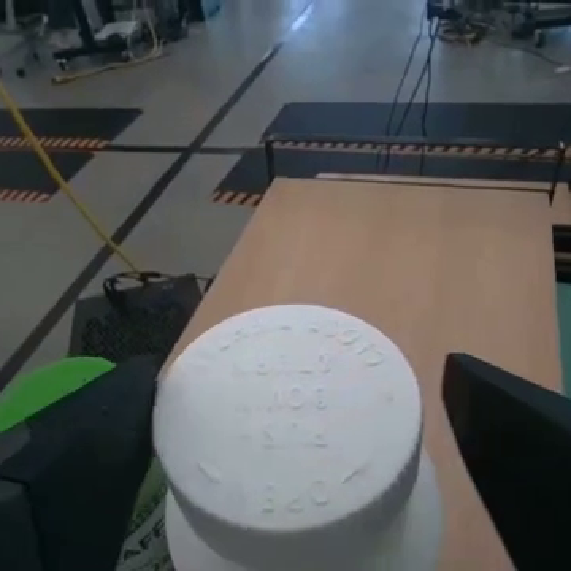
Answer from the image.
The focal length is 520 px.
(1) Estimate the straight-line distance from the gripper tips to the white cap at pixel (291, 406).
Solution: 0.8 in
